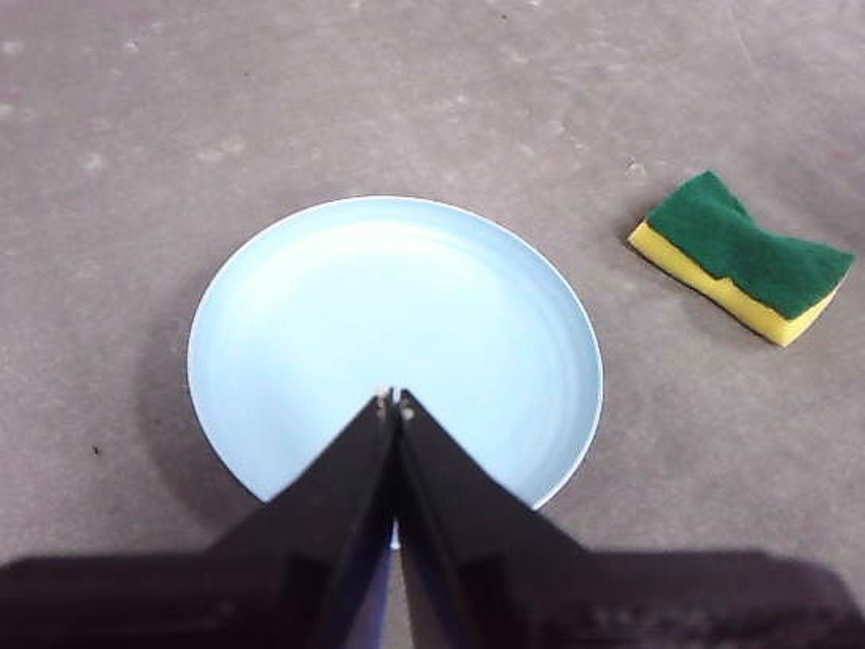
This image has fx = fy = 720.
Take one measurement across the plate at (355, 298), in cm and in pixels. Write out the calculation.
True span: about 20.3 cm
Edges: (190, 345), (598, 355)
Span in the image = sqrt((598 - 190)^2 + (355 - 345)^2) = 408 px
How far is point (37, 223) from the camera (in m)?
0.422
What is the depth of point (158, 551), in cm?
31.0
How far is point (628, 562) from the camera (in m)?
0.057
